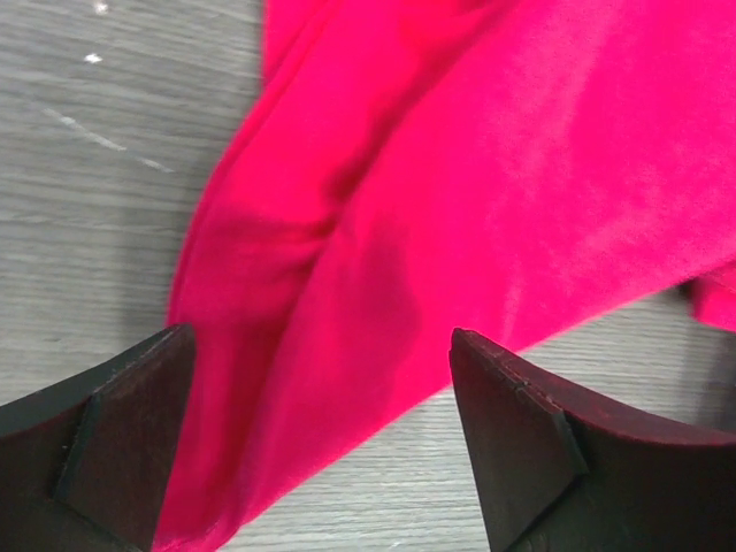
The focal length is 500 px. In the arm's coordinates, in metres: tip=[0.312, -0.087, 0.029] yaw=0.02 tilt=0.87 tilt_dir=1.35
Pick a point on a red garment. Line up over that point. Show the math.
Red garment: pixel (504, 161)
Where the gripper would land: (317, 337)
Offset right in the picture ≈ 0.054 m
Offset up in the picture ≈ 0.054 m
Picture right, in the arm's axes = (cos(yaw), sin(yaw)) = (cos(0.02), sin(0.02)) = (1.000, 0.020)
Picture up, in the arm's axes = (-sin(yaw), cos(yaw)) = (-0.020, 1.000)
Move = offset right * picture right + offset up * picture up = 0.054 * (1.000, 0.020) + 0.054 * (-0.020, 1.000) = (0.053, 0.055) m
Target = tip + move = (0.312, -0.087) + (0.053, 0.055) = (0.365, -0.032) m
Distance to move = sqrt(0.053^2 + 0.055^2) = 0.076 m
Lined up already (within 0.02 m)? 0.076 >= 0.02, so no
